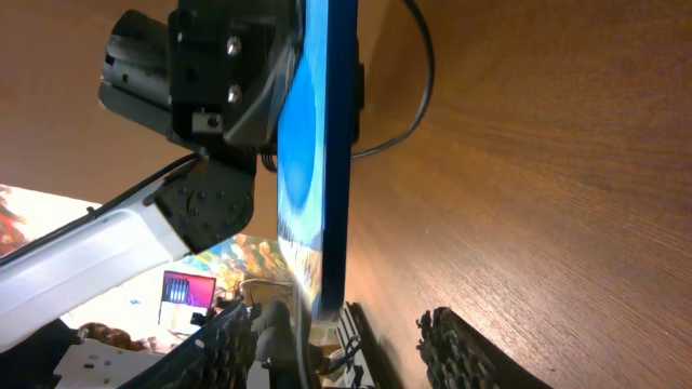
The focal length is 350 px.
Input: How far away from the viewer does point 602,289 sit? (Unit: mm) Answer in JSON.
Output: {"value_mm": 237}
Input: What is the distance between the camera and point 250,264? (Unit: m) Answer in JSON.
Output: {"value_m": 2.71}
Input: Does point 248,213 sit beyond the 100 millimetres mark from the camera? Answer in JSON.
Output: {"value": true}
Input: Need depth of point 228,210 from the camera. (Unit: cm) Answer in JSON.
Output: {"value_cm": 26}
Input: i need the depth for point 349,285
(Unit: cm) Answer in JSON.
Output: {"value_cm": 66}
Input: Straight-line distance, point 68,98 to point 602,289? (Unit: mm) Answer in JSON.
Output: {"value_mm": 937}
